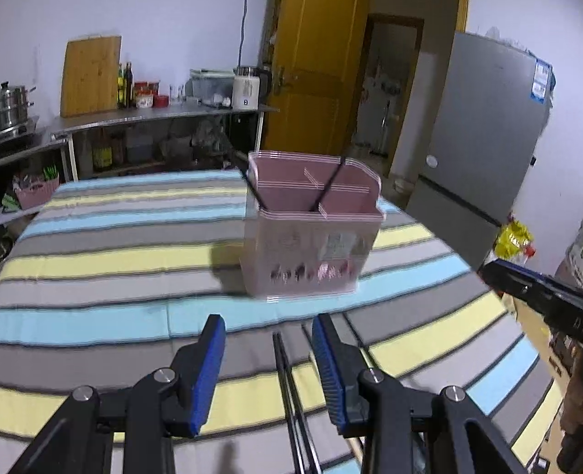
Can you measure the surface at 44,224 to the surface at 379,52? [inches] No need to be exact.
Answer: Measured point to point, the surface at 44,224 and the surface at 379,52 are 162 inches apart.
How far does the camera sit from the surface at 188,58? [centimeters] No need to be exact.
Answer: The estimated depth of the surface at 188,58 from the camera is 137 centimeters.
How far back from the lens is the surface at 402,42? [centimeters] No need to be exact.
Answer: The distance from the camera to the surface at 402,42 is 268 centimeters.
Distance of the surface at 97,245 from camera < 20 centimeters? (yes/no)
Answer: No
